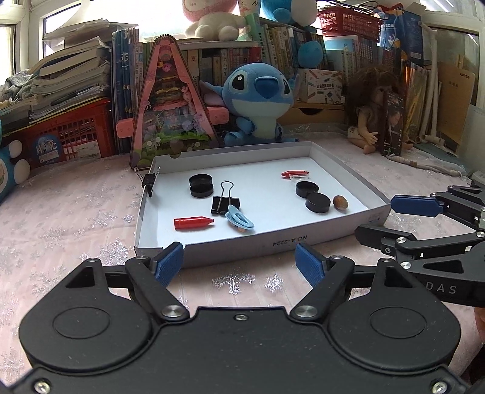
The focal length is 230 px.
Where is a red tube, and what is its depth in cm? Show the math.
Location: (194, 223)
Edge pixels: (173, 224), (213, 222)
Apparent size = √((213 - 173)² + (224 - 222)²) = 40 px
Actual size ≈ 4.6 cm
Depth = focal length · actual size / apparent size = 230 · 4.6 / 40 = 26.4 cm
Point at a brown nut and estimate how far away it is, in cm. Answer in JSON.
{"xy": [340, 202], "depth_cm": 28.0}
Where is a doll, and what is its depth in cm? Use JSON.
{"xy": [372, 115], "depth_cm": 49.4}
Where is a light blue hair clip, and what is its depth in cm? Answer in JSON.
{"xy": [239, 219], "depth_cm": 24.9}
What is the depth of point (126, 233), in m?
0.243
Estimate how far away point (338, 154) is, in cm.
45.8
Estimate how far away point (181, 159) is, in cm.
37.8
